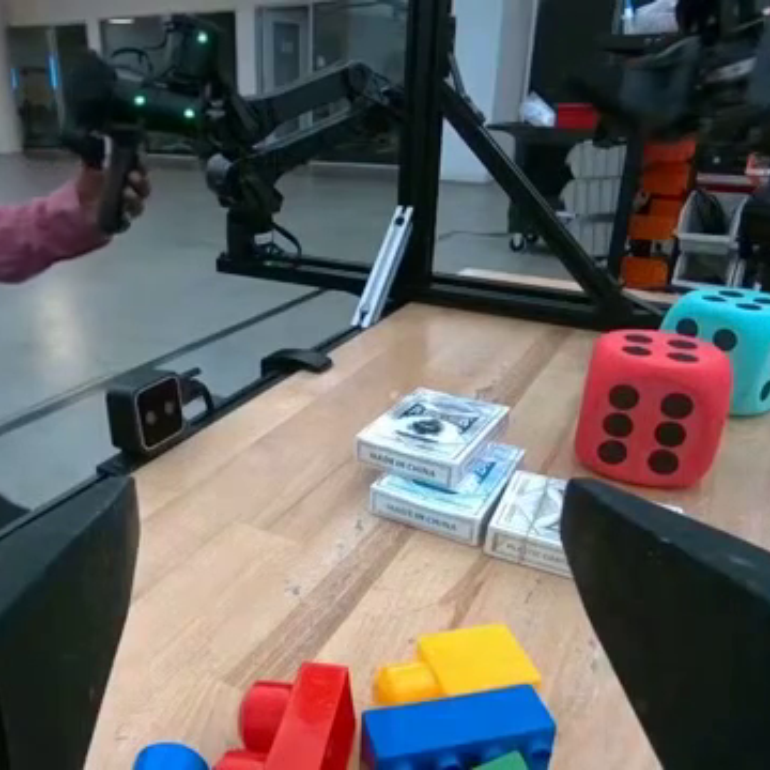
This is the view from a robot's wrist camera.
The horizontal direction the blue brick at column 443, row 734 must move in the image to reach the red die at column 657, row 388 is right.
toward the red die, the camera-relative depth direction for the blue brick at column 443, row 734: farther
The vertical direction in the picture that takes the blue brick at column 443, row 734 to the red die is up.
